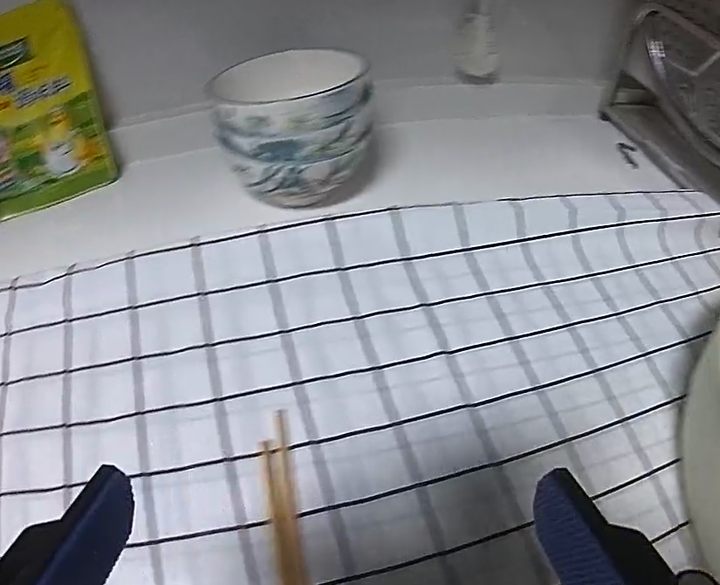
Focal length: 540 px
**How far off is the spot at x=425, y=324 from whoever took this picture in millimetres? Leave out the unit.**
340

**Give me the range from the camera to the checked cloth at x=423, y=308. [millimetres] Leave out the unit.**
348

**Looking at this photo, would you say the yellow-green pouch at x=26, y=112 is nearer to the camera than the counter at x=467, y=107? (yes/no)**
yes

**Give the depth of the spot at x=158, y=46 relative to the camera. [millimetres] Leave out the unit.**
393

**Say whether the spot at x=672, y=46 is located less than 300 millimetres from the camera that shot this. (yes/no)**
no

